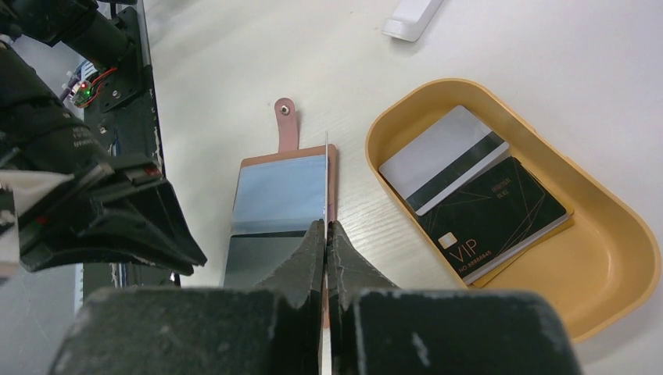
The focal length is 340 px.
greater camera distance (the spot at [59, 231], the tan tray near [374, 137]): the tan tray near [374, 137]
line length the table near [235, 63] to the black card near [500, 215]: 339 millimetres
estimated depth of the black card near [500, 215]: 235 millimetres
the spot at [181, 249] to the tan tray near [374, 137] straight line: 178 millimetres
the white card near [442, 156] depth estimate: 262 millimetres
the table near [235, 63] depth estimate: 411 millimetres
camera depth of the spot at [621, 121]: 244 millimetres
